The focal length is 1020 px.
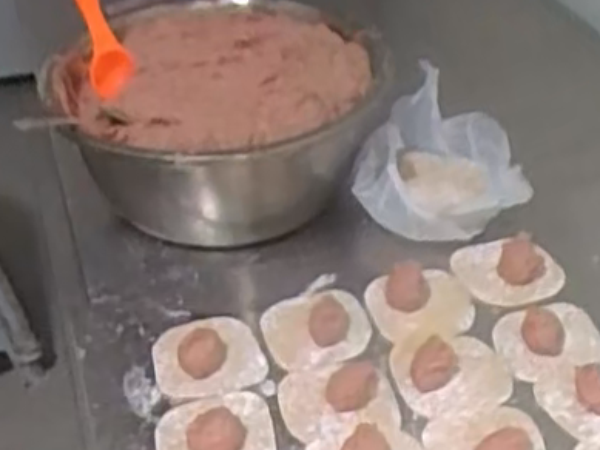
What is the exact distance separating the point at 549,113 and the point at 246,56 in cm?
30.8

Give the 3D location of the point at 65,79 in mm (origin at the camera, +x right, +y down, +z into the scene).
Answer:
(-213, -132, 936)

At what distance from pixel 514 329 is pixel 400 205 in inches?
5.55

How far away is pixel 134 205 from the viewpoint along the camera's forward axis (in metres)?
0.86

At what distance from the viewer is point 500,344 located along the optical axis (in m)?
0.74

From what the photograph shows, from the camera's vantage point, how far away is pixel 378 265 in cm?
81.5

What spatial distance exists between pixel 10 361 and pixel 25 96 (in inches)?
37.52

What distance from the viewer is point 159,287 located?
0.85 m

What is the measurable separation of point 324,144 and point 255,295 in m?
0.16

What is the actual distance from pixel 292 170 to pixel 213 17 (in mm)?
184

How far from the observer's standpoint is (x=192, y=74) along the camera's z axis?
0.89 metres

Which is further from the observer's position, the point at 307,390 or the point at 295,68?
the point at 295,68

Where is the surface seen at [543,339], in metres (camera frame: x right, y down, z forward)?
(0.177, 0.083, 0.735)

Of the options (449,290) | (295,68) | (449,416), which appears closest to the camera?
(449,416)

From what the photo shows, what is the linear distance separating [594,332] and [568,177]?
21.8 centimetres

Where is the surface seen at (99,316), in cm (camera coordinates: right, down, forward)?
(-16.0, 7.3, 81.1)

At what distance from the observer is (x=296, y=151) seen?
0.77m

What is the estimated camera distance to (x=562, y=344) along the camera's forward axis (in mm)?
731

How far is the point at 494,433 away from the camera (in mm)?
661

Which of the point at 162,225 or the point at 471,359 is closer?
the point at 471,359

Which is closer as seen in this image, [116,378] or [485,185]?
[116,378]

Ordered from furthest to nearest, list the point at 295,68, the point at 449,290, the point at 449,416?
the point at 295,68 > the point at 449,290 > the point at 449,416

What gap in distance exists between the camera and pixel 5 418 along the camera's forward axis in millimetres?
1877
